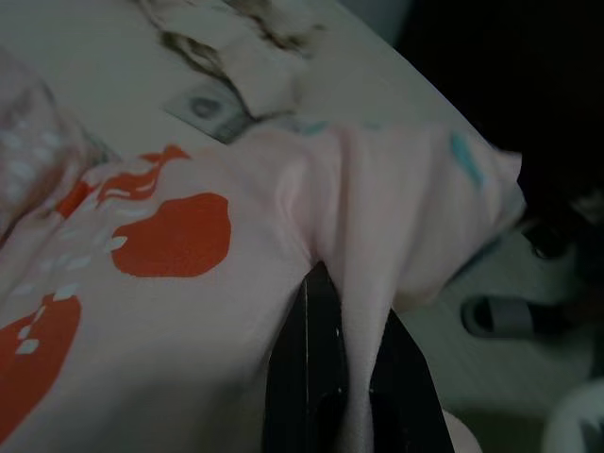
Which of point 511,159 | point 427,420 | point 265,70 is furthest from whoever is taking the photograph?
point 265,70

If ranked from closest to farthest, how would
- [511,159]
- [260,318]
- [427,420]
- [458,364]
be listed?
[427,420] → [260,318] → [511,159] → [458,364]

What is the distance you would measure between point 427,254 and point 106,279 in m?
0.092

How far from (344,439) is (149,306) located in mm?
58

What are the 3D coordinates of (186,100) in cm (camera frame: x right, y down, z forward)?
(-18.4, -19.2, 60.6)

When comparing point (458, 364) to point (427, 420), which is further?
point (458, 364)

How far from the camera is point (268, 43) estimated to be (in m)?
0.653

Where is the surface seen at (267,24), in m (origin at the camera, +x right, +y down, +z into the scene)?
(-0.062, -0.356, 0.687)

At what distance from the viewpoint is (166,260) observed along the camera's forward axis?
0.107m

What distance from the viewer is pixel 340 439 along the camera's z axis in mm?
66

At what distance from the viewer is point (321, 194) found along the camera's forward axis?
11.7 centimetres

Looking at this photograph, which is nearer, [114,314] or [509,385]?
[114,314]

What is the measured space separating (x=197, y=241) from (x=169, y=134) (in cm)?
48.2

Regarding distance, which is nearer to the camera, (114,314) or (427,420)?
(427,420)

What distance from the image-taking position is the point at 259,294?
0.097 m

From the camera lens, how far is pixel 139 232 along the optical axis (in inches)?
4.84

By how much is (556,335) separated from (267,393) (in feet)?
3.523

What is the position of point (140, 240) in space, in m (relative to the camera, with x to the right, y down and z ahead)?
(-0.050, 0.006, 0.118)

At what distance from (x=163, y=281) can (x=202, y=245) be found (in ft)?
0.049

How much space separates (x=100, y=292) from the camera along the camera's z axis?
105 millimetres

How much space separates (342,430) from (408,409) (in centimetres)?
1.2

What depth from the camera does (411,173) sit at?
0.117m

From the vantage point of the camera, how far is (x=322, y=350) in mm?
71
